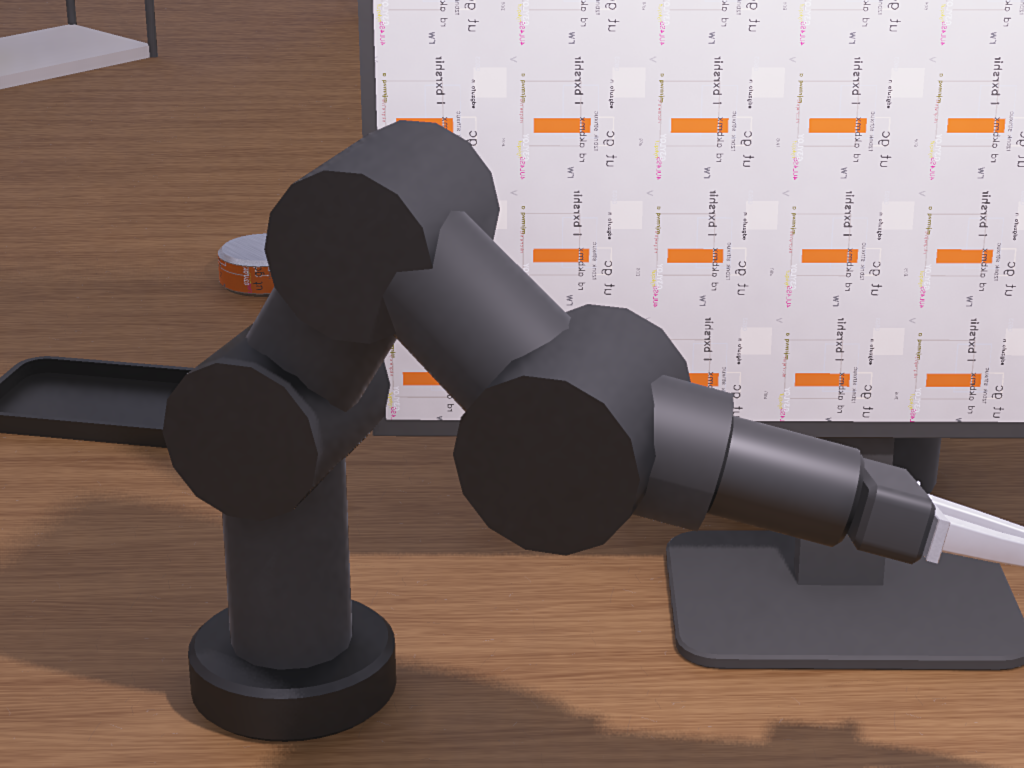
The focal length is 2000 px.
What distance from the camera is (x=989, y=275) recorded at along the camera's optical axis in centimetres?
120.2

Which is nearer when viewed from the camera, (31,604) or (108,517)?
(31,604)

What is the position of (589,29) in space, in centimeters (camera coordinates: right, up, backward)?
(4.4, 20.3, -114.9)

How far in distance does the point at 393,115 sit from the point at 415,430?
20.2cm

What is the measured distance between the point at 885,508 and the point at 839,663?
11.27 inches

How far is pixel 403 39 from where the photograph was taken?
1.153 metres

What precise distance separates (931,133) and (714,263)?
0.148 metres

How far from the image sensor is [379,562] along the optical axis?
1350 millimetres

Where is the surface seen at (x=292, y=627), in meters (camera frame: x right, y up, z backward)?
(-0.125, -0.139, -1.145)

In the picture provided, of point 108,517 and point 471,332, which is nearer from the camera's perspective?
point 471,332

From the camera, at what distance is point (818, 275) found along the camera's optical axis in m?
1.204

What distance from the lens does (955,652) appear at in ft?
3.996

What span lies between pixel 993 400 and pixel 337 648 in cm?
42.9

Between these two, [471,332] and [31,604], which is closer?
[471,332]

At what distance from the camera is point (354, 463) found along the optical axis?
4.905ft

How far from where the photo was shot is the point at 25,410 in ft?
5.188

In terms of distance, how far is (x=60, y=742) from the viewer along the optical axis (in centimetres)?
114.8
